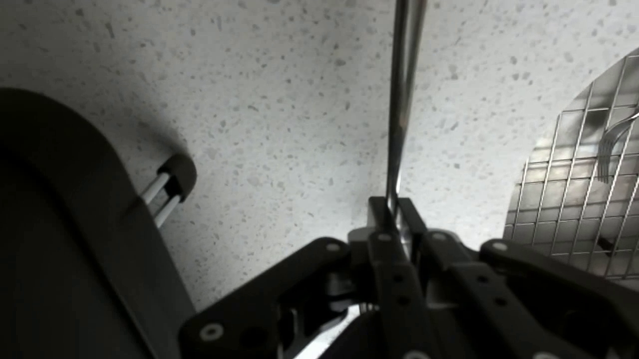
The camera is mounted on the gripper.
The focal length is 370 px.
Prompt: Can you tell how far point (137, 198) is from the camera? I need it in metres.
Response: 0.126 m.

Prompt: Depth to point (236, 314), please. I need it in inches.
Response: 3.5 in.

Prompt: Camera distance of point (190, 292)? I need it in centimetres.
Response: 23.4 cm.

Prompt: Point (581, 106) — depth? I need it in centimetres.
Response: 39.6 cm.

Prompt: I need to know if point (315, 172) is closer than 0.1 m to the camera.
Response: Nope.

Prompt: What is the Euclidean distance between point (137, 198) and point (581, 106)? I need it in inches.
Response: 17.6 in.

